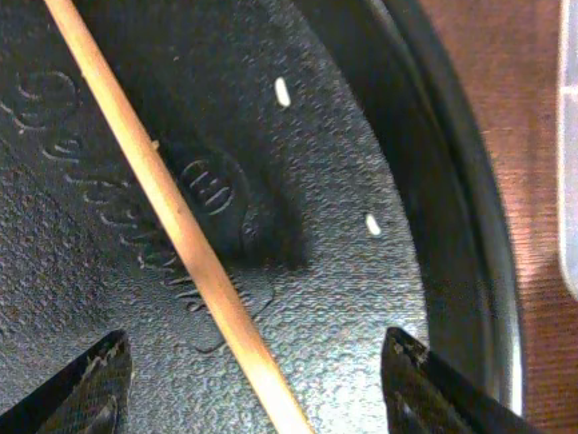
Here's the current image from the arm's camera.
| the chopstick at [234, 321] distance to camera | 10 centimetres |
